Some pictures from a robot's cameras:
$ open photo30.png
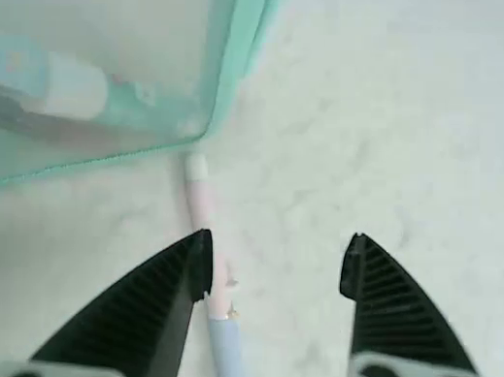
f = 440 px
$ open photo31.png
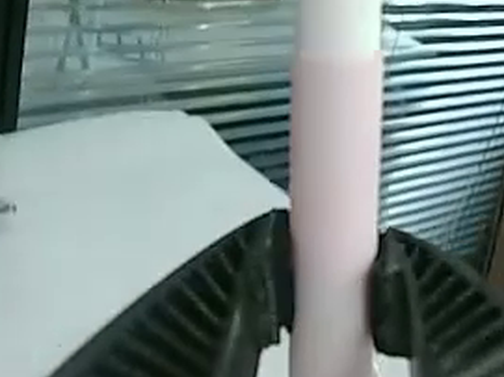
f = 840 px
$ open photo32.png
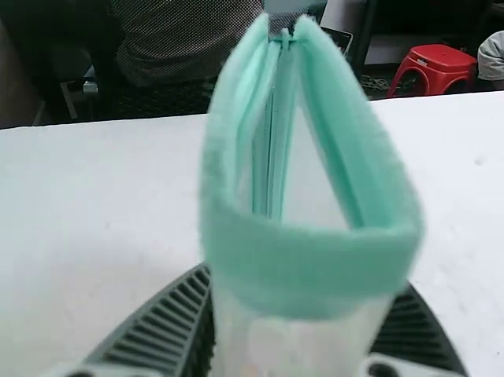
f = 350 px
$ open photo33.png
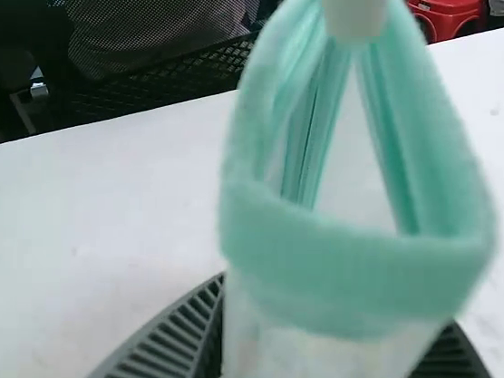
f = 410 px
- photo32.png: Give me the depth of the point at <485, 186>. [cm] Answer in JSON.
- {"estimate_cm": 41.0}
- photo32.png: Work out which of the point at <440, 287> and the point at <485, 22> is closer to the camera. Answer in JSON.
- {"estimate": "point at <440, 287>"}
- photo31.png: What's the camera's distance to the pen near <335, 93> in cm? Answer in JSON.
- {"estimate_cm": 12.5}
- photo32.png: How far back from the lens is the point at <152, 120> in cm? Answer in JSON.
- {"estimate_cm": 48.1}
